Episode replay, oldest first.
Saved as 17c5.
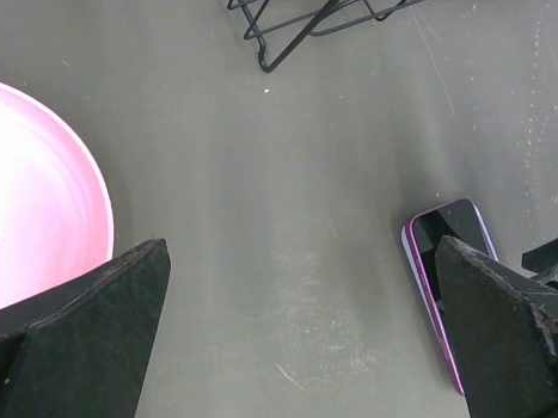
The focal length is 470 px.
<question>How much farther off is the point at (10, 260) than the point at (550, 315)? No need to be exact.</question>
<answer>21 cm</answer>
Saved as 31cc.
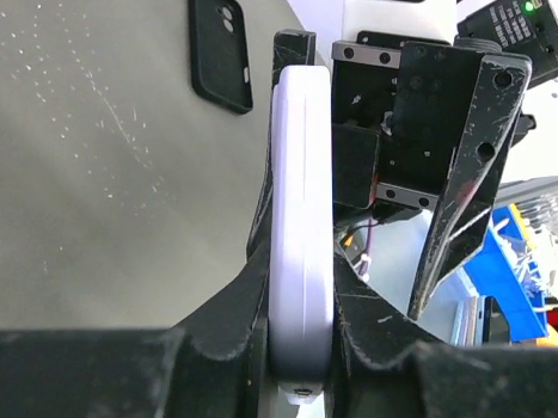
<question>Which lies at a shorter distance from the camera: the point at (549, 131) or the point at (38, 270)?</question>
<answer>the point at (38, 270)</answer>
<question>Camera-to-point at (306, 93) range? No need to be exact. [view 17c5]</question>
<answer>37 cm</answer>
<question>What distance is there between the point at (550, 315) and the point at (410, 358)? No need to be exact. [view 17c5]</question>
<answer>30 cm</answer>
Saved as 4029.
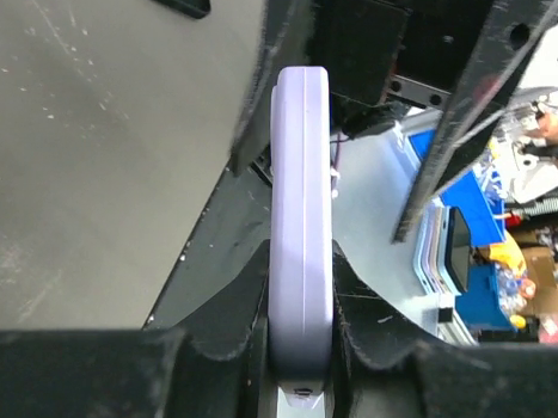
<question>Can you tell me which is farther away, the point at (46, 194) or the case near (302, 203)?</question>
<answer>the point at (46, 194)</answer>
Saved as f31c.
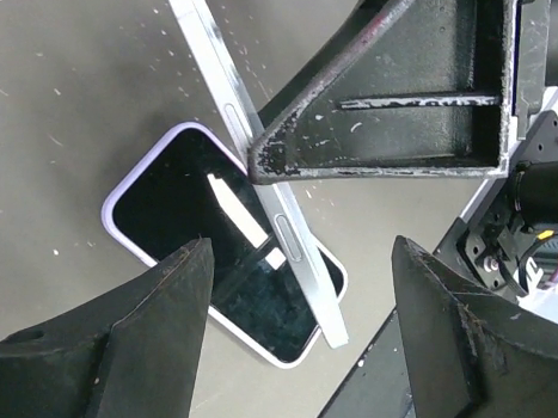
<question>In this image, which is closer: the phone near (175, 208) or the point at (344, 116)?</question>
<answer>the point at (344, 116)</answer>
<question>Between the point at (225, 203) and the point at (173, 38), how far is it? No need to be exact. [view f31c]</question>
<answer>10 cm</answer>
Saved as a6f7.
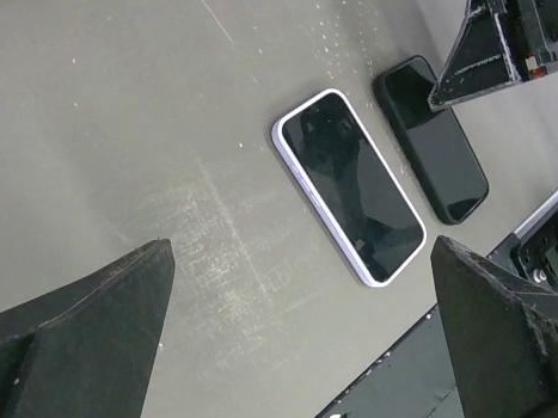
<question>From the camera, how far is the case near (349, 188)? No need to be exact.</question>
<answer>36 cm</answer>
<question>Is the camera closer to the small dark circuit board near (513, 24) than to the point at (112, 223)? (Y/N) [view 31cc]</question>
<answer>Y</answer>
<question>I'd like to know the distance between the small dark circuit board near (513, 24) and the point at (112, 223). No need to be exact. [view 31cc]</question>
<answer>29 cm</answer>
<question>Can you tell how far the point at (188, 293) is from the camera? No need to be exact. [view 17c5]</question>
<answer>32 cm</answer>
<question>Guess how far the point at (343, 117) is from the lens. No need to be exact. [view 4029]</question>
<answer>44 cm</answer>
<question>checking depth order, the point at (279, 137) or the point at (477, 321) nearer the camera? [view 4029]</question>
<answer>the point at (279, 137)</answer>
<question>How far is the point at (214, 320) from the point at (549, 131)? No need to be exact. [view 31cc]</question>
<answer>41 cm</answer>
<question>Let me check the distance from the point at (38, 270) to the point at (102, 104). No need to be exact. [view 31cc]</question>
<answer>14 cm</answer>
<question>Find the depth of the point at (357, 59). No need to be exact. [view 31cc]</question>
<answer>24 cm</answer>
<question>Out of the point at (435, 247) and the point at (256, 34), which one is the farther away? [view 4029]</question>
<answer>the point at (435, 247)</answer>
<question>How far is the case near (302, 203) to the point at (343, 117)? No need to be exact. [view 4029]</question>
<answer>36 cm</answer>
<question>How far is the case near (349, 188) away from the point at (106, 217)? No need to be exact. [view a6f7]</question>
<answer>18 cm</answer>
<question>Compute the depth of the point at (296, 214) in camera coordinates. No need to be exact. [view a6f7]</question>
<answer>34 cm</answer>
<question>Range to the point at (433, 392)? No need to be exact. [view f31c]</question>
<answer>10 cm</answer>
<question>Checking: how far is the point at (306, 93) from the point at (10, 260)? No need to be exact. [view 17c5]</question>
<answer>24 cm</answer>
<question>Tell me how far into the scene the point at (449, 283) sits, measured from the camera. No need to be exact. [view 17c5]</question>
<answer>13 cm</answer>
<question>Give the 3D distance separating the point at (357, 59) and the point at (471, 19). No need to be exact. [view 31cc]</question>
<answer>10 cm</answer>
